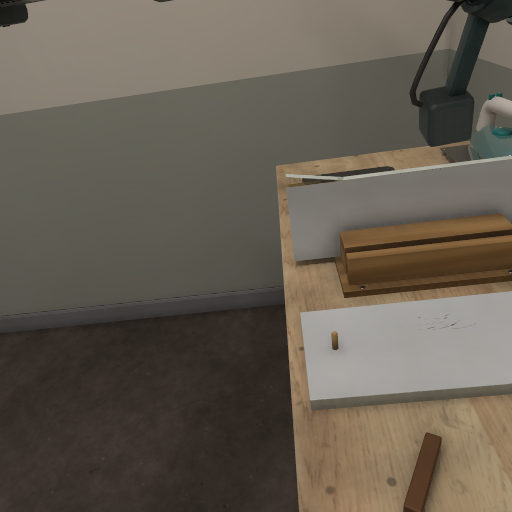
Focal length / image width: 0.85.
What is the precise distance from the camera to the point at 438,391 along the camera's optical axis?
0.49 m

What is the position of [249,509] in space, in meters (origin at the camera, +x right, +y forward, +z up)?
(-0.020, 1.324, -0.764)

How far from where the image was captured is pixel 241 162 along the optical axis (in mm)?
1798

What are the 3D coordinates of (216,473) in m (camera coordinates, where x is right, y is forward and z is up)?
(-0.129, 1.440, -0.712)

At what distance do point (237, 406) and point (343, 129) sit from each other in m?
1.14

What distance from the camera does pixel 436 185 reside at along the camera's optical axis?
691 millimetres

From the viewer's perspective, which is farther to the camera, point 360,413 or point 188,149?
point 188,149

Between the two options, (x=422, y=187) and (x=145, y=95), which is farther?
(x=145, y=95)

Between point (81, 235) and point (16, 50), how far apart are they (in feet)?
2.51

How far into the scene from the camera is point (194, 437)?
1570mm

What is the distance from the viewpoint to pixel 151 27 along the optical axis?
1.55 m

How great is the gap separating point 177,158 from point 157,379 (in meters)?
0.92

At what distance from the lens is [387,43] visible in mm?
1562

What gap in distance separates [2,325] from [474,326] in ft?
7.64

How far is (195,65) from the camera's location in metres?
1.61

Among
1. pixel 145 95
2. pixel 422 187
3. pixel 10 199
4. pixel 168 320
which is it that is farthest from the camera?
pixel 168 320

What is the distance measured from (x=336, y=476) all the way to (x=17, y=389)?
1877 millimetres

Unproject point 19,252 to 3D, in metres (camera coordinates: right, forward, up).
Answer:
(-1.098, 2.040, 0.016)

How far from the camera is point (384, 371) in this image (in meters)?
0.52

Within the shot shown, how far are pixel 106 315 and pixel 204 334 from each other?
54.2cm

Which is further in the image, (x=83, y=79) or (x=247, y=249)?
(x=247, y=249)

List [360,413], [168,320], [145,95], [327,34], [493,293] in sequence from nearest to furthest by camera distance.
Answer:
[360,413] < [493,293] < [327,34] < [145,95] < [168,320]

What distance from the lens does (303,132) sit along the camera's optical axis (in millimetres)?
1731
